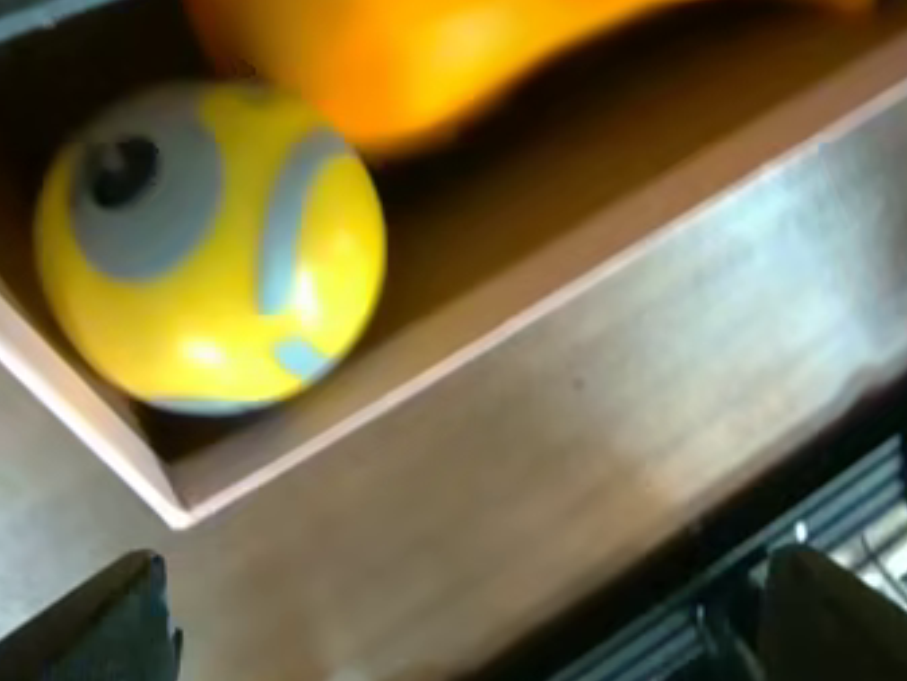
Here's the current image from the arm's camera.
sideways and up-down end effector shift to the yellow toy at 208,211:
4 centimeters left, 3 centimeters up
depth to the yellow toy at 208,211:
13 centimeters
